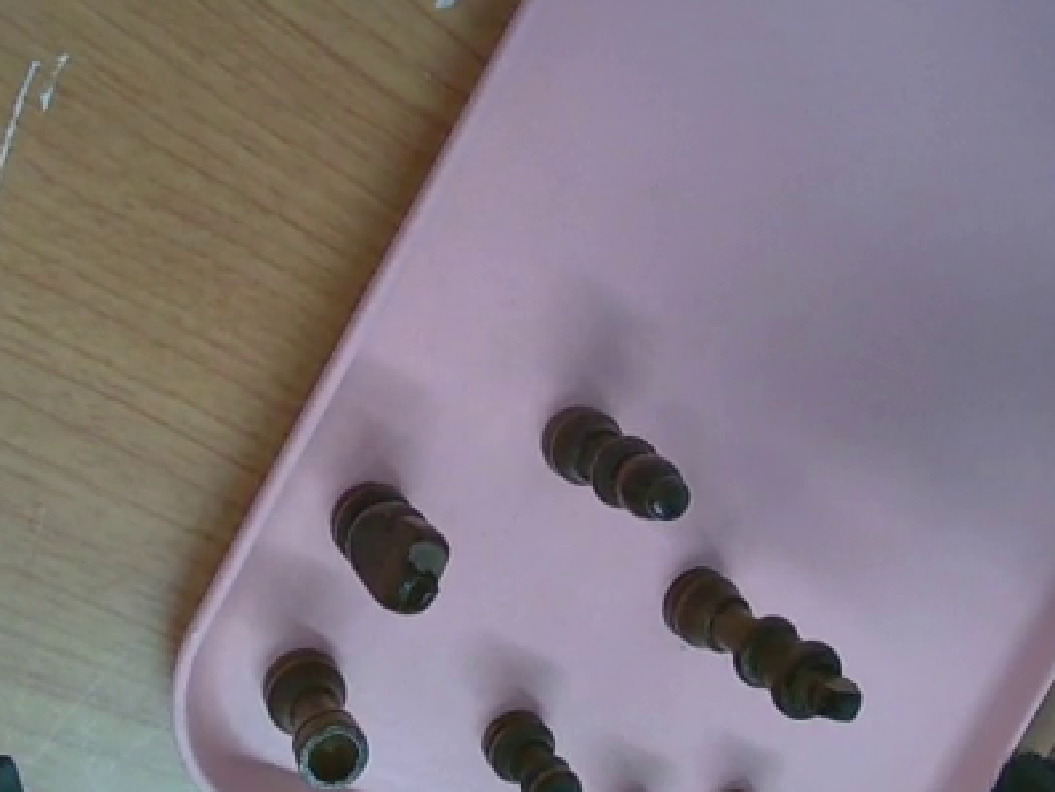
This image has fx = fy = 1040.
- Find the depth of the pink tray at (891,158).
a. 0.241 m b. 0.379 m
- a.
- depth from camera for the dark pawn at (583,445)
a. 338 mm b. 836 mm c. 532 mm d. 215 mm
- d.
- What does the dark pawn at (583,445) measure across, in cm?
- 1.4 cm
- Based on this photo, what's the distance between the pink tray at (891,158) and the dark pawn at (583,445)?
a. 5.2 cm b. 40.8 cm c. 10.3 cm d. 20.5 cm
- c.
